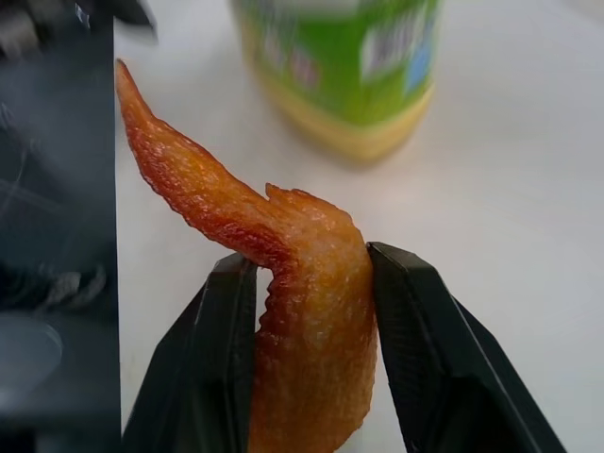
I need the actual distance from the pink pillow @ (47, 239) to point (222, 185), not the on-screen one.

Not in view

